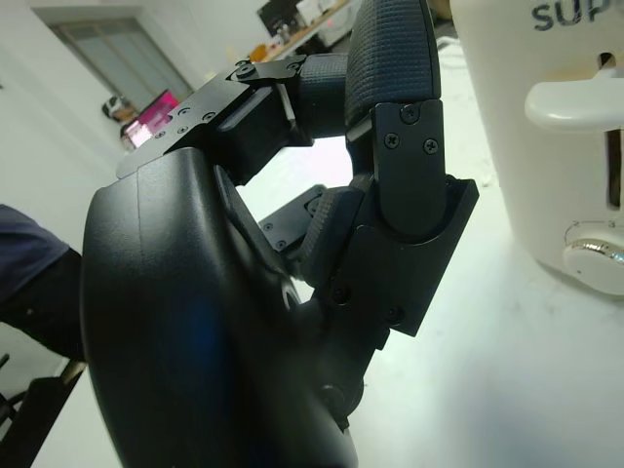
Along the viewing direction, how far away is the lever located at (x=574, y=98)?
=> 85mm
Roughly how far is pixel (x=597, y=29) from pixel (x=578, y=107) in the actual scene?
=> 22mm
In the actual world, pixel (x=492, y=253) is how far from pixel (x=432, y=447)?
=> 132mm
